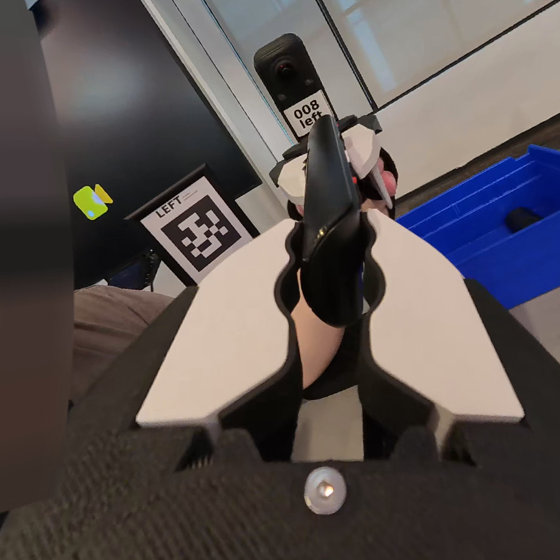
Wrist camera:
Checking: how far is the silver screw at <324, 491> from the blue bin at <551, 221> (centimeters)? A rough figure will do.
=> 41 cm
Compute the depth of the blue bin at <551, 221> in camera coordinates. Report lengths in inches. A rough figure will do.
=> 13 in
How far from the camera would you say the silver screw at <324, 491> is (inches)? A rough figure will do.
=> 2 in
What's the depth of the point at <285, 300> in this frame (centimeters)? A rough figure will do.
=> 11 cm
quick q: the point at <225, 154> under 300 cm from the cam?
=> yes
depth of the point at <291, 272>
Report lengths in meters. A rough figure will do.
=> 0.10 m
